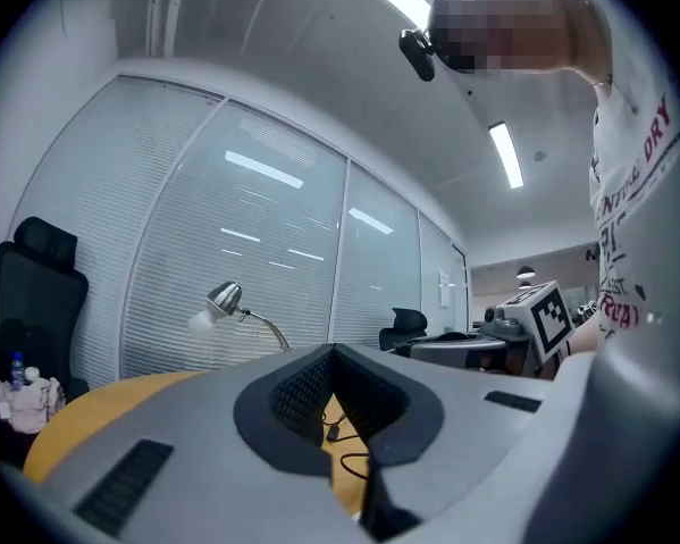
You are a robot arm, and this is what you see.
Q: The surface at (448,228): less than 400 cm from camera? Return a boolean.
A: true
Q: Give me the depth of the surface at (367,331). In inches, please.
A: about 46.7 in
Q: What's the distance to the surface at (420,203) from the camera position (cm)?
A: about 205.2 cm
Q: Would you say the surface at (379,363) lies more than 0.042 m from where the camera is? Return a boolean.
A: true
